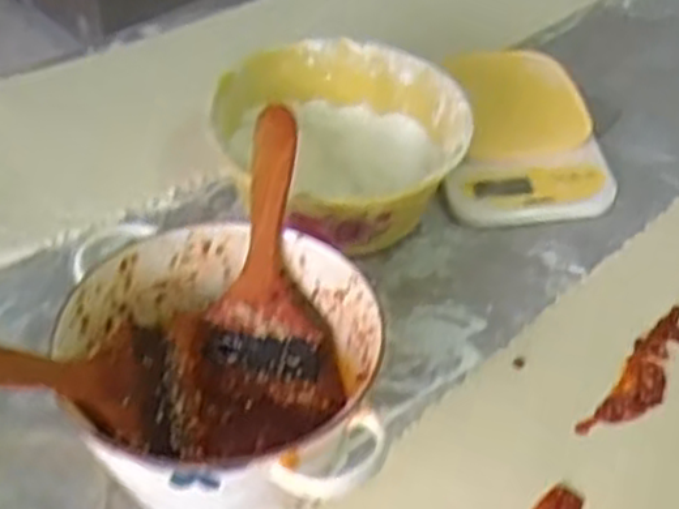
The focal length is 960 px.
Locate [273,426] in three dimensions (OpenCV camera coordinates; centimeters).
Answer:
(-4.2, 11.0, 61.9)

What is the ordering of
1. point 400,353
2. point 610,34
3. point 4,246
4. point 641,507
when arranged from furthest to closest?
1. point 610,34
2. point 4,246
3. point 400,353
4. point 641,507

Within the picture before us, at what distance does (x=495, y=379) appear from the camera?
0.674 m

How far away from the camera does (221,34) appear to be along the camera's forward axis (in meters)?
1.044

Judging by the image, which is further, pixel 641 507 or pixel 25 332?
pixel 25 332

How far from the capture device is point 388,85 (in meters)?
0.827

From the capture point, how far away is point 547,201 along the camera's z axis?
81.0 cm

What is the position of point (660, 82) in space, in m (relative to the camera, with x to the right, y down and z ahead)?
(0.317, -0.170, 0.935)

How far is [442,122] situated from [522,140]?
0.312ft

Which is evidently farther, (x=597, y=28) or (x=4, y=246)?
(x=597, y=28)

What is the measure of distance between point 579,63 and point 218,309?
0.563 m

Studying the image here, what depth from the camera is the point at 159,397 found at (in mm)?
595

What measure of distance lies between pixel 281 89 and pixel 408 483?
379 millimetres

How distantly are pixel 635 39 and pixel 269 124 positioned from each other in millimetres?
531

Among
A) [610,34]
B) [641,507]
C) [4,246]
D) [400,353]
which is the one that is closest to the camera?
[641,507]

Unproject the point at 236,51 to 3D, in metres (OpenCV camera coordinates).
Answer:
(-0.111, -0.220, 1.042)

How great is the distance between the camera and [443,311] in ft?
2.402

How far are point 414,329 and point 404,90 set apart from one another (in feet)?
0.732

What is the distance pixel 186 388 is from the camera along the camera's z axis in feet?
2.000

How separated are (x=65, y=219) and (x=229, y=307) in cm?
22.2

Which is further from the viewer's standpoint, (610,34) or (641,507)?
(610,34)

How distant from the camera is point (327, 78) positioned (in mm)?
833

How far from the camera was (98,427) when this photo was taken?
55.1cm
